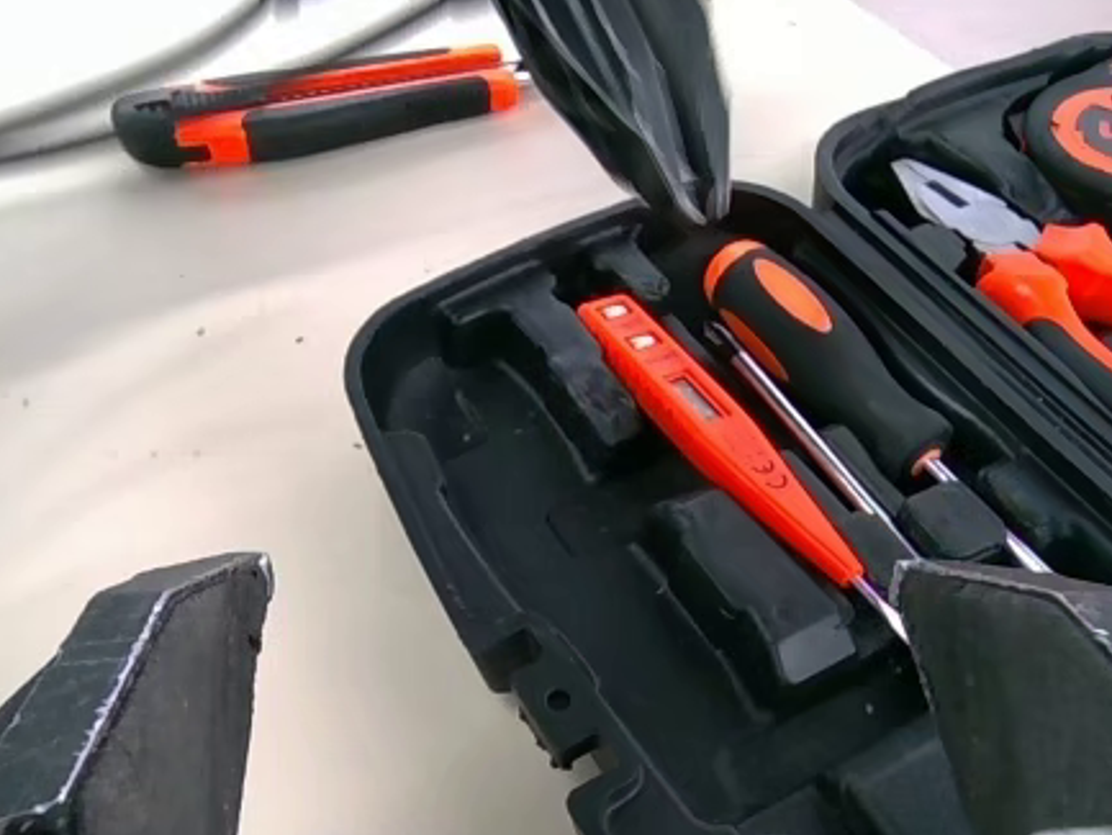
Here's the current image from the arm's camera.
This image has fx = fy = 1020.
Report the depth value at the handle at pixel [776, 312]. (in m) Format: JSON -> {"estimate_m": 0.26}
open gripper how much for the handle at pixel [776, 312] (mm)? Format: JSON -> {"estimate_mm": 22}
